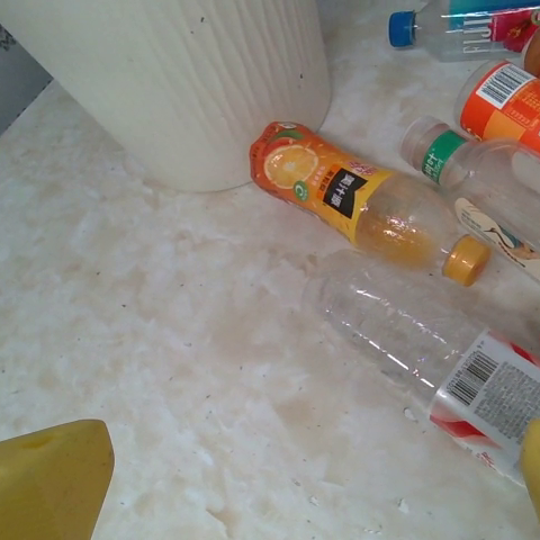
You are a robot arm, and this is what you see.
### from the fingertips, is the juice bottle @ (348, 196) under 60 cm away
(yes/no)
Yes

